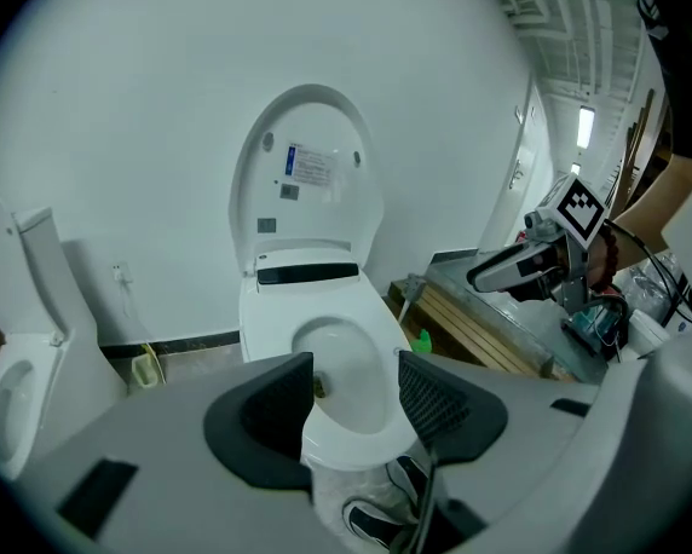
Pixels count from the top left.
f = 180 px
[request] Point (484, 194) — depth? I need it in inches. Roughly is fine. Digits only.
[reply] 46
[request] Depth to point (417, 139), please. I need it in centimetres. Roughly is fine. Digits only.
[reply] 64
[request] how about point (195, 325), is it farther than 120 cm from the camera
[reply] no
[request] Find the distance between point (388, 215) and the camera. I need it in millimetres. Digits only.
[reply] 820
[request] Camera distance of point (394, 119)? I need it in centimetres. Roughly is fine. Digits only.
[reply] 55
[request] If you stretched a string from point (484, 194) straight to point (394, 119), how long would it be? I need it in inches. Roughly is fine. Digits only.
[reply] 44
